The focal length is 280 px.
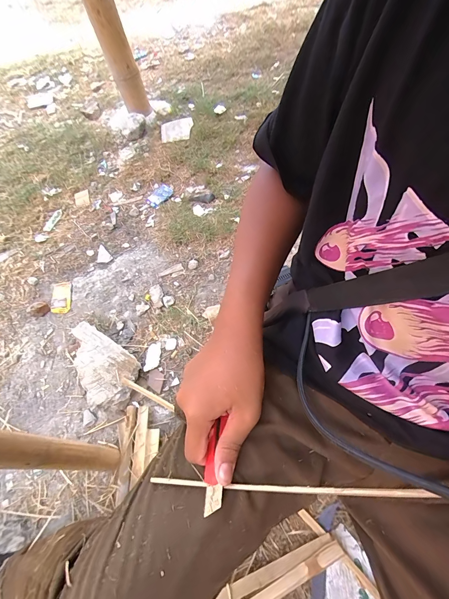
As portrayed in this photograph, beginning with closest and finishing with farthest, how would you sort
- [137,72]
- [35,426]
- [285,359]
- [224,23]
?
[285,359] < [35,426] < [137,72] < [224,23]

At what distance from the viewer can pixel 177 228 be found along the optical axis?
3.198 feet

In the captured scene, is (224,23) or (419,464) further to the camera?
(224,23)

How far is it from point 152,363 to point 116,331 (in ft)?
0.53

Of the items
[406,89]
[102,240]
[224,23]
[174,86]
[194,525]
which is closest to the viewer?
[406,89]

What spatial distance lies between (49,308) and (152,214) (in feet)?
1.56

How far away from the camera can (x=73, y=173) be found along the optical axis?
1.20 meters

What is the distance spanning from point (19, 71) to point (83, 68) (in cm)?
33.7

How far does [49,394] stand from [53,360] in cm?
9.9

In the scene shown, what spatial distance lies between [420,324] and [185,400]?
0.20m

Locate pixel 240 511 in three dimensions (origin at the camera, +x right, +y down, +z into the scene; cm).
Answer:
(1.5, 19.4, 25.7)

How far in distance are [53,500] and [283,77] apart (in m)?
1.83

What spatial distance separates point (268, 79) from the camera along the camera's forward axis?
54.56 inches

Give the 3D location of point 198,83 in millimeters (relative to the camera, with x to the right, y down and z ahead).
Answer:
(-133, -1094, 1424)

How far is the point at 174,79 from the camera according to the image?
1468 mm

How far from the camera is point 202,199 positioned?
1.06 metres

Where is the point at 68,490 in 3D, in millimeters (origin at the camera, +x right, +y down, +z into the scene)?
(-345, 420, 621)

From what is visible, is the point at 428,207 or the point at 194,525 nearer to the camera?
the point at 428,207

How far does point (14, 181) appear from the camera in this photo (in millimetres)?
1194

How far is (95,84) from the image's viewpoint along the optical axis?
1.57 meters

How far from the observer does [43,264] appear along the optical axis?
975 millimetres

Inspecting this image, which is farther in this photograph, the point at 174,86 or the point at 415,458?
the point at 174,86

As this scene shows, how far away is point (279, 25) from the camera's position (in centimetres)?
157.0
